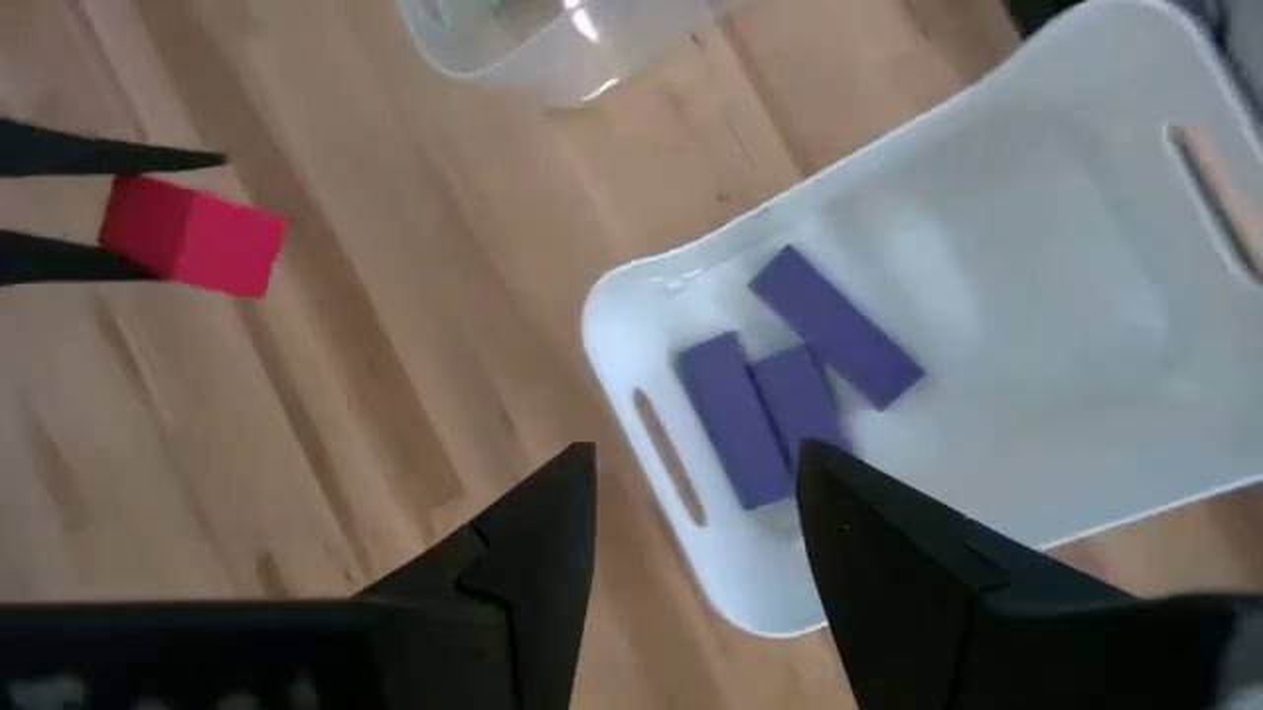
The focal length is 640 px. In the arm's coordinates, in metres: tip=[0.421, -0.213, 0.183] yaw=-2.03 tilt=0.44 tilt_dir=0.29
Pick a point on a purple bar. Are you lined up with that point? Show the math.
Purple bar: pixel (792, 383)
Going straight down, the gripper lands at: (788, 383)
Gap right in the picture: about 0.001 m
Gap up in the picture: about 0.000 m
Picture right, in the arm's axes = (cos(yaw), sin(yaw)) = (cos(-2.03), sin(-2.03)) = (-0.443, -0.896)
Picture up, in the arm's axes = (-sin(yaw), cos(yaw)) = (0.896, -0.443)
Move = gap right * picture right + gap up * picture up = 0.001 * (-0.443, -0.896) + 0.000 * (0.896, -0.443) = (0.000, -0.001) m
Target = tip + move = (0.421, -0.213) + (0.000, -0.001) = (0.421, -0.214) m
Distance to move = sqrt(0.000^2 + (-0.001)^2) = 0.001 m
Lined up (within 0.02 m)? 0.001 < 0.02, so yes
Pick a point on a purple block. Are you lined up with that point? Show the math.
Purple block: pixel (849, 342)
Going straight down, the gripper lands at: (788, 383)
Gap right in the picture: about 0.023 m
Gap up in the picture: about 0.018 m
Picture right, in the arm's axes = (cos(yaw), sin(yaw)) = (cos(-2.03), sin(-2.03)) = (-0.443, -0.896)
Picture up, in the arm's axes = (-sin(yaw), cos(yaw)) = (0.896, -0.443)
Move = gap right * picture right + gap up * picture up = 0.023 * (-0.443, -0.896) + 0.018 * (0.896, -0.443) = (0.006, -0.029) m
Target = tip + move = (0.421, -0.213) + (0.006, -0.029) = (0.427, -0.242) m
Distance to move = sqrt(0.006^2 + (-0.029)^2) = 0.030 m
Lined up (within 0.02 m)? 0.030 >= 0.02, so no
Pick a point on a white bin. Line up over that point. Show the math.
White bin: pixel (1015, 233)
Going straight down, the gripper lands at: (788, 383)
Gap right in the picture: about 0.085 m
Gap up in the picture: about 0.061 m
Picture right, in the arm's axes = (cos(yaw), sin(yaw)) = (cos(-2.03), sin(-2.03)) = (-0.443, -0.896)
Picture up, in the arm's axes = (-sin(yaw), cos(yaw)) = (0.896, -0.443)
Move = gap right * picture right + gap up * picture up = 0.085 * (-0.443, -0.896) + 0.061 * (0.896, -0.443) = (0.017, -0.103) m
Target = tip + move = (0.421, -0.213) + (0.017, -0.103) = (0.438, -0.316) m
Distance to move = sqrt(0.017^2 + (-0.103)^2) = 0.104 m
Lined up already (within 0.02 m)? 0.104 >= 0.02, so no
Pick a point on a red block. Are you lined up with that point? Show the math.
Red block: pixel (204, 239)
Going straight down, the gripper lands at: (788, 383)
Gap right in the picture: about -0.193 m
Gap up in the picture: about 0.055 m
Picture right, in the arm's axes = (cos(yaw), sin(yaw)) = (cos(-2.03), sin(-2.03)) = (-0.443, -0.896)
Picture up, in the arm's axes = (-sin(yaw), cos(yaw)) = (0.896, -0.443)
Move = gap right * picture right + gap up * picture up = -0.193 * (-0.443, -0.896) + 0.055 * (0.896, -0.443) = (0.135, 0.149) m
Target = tip + move = (0.421, -0.213) + (0.135, 0.149) = (0.556, -0.064) m
Distance to move = sqrt(0.135^2 + 0.149^2) = 0.201 m
Lined up (within 0.02 m)? 0.201 >= 0.02, so no
